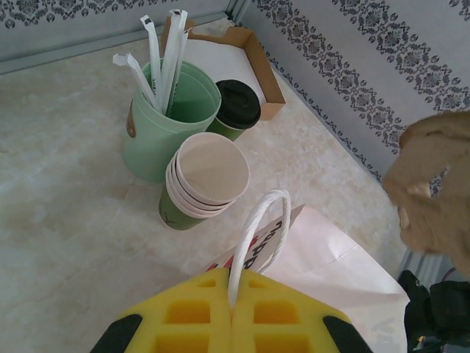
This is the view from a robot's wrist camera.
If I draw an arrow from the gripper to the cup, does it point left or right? Left
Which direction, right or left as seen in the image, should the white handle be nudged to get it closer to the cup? Left
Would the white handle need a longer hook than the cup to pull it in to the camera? No
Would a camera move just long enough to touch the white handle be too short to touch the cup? Yes
